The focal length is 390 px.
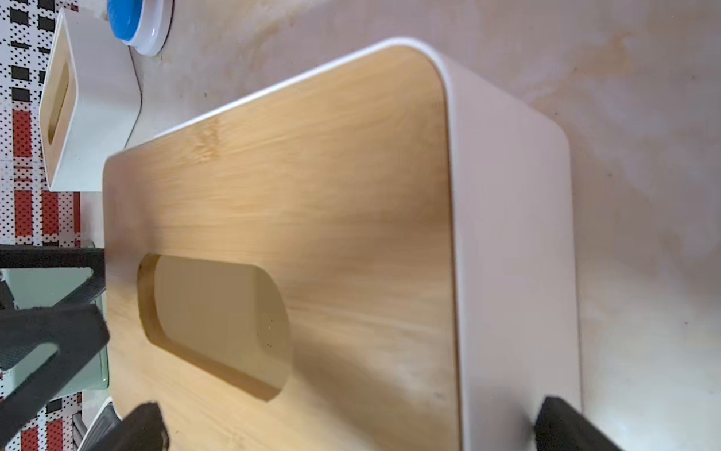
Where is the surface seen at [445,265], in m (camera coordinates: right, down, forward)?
(0.016, 0.007, 0.073)

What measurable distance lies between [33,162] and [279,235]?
0.71 metres

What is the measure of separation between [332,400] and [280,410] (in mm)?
23

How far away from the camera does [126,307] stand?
0.607 ft

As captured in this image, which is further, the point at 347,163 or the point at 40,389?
the point at 40,389

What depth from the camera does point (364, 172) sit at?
0.278 feet

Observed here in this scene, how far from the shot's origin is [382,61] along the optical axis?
0.08 m

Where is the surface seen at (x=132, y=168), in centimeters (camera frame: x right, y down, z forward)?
(-10.5, -2.5, 17.1)

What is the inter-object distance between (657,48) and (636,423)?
11.6cm

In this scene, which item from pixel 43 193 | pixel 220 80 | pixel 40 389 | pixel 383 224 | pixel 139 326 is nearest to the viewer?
pixel 383 224

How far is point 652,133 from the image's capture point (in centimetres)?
13.0

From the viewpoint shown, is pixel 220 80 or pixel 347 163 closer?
pixel 347 163

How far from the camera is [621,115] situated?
135 millimetres

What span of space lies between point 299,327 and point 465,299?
0.05 meters

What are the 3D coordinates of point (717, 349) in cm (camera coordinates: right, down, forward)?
(10.8, 3.5, 12.4)

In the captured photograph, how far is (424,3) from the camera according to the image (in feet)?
0.59

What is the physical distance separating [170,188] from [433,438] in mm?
125

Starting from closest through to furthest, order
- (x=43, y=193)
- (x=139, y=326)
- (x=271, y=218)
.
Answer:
(x=271, y=218) < (x=139, y=326) < (x=43, y=193)

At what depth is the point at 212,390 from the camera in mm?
132

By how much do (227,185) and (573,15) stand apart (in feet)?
0.45

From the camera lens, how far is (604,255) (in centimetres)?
14.1

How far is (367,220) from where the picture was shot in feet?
0.28

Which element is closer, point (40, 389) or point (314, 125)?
point (314, 125)
